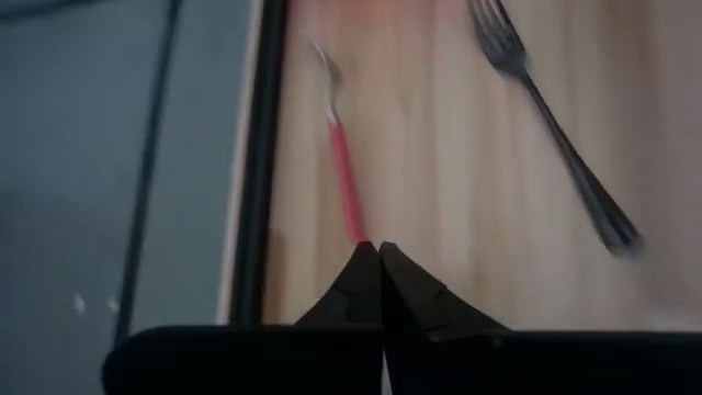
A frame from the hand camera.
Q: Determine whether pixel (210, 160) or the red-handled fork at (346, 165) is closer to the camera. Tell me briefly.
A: That would be the red-handled fork at (346, 165).
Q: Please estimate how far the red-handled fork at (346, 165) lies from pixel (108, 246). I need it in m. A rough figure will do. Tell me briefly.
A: I get 1.5 m.
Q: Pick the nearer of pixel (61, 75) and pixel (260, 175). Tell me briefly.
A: Pixel (260, 175), it seems.
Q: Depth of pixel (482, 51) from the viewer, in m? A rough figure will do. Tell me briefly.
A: Looks like 0.3 m.
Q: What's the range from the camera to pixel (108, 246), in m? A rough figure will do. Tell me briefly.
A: Maybe 1.4 m.
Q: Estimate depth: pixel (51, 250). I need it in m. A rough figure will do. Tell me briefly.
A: Estimated at 1.5 m.
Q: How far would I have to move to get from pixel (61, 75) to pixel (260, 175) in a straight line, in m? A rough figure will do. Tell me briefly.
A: Around 2.0 m, point to point.
